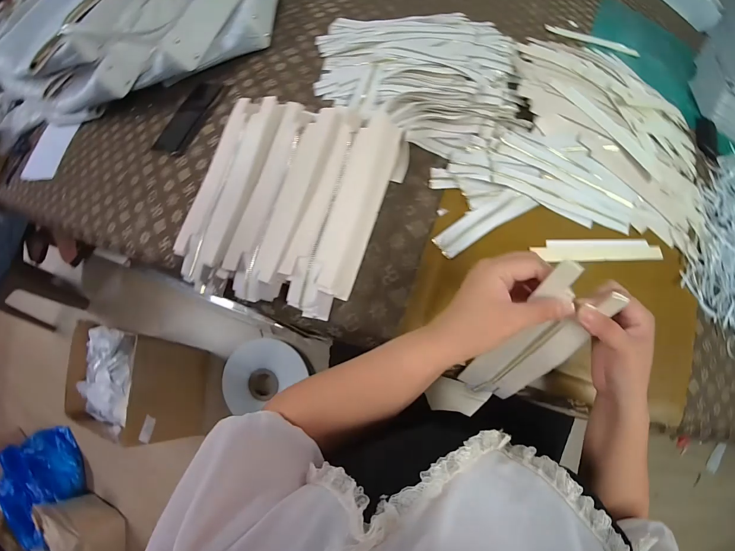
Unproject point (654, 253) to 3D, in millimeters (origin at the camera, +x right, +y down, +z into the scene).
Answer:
(419, -41, 412)

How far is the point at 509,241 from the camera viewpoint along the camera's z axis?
433 mm

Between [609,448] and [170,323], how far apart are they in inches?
51.95

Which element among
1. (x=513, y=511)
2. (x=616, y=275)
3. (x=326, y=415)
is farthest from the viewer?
(x=616, y=275)

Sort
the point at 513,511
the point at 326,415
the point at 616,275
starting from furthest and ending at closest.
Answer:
the point at 616,275 → the point at 326,415 → the point at 513,511

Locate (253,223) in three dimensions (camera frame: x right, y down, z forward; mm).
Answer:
(-138, -64, 424)

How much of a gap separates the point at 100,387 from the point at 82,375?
9.7 cm

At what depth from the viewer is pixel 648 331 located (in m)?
0.247

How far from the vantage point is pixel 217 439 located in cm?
23.0

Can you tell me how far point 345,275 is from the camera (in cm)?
42.5

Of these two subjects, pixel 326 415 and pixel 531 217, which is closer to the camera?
pixel 326 415

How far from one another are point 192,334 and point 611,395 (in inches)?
49.58

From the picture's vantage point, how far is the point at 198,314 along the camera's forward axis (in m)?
1.194

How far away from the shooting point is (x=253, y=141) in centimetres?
43.3

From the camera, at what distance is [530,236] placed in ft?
1.420

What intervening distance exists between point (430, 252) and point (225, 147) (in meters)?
0.303

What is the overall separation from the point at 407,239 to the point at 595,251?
10.15 inches

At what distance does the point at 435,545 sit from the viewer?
17.2cm

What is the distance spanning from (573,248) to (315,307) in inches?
13.29

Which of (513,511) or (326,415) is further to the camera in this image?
(326,415)

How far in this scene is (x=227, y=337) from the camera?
1210mm

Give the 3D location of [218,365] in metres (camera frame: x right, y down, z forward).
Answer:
(-0.532, 0.313, 1.191)
